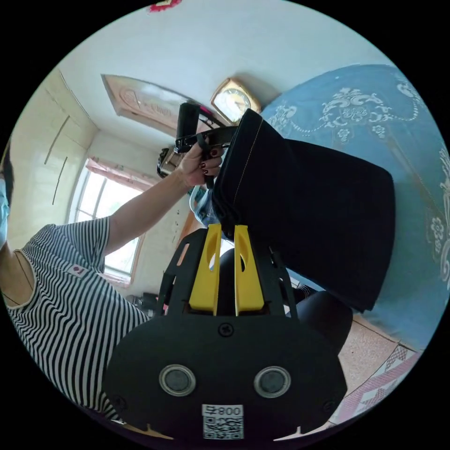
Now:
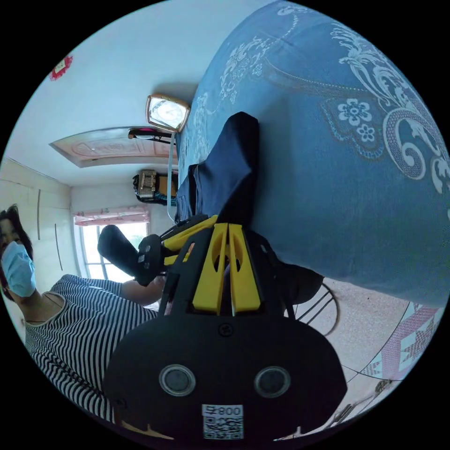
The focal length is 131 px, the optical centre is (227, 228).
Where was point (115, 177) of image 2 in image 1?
[146, 140]
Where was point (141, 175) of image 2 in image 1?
[172, 150]
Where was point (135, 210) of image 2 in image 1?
[148, 180]
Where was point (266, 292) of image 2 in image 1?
on the gripper
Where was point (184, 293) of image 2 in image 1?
on the gripper
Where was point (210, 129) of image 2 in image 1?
[289, 128]
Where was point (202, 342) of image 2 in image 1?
on the gripper
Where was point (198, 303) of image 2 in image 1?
on the gripper
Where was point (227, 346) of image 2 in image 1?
on the gripper
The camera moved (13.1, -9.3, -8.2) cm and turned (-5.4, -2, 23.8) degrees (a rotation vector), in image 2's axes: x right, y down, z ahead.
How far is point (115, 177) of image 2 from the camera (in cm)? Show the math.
Match in image 1: (146, 140)
Lens distortion: too large to triangulate
Estimated depth ≈ 210.7 cm
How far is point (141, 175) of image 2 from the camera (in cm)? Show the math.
Match in image 1: (172, 150)
Lens distortion: too large to triangulate
Estimated depth ≈ 205.4 cm
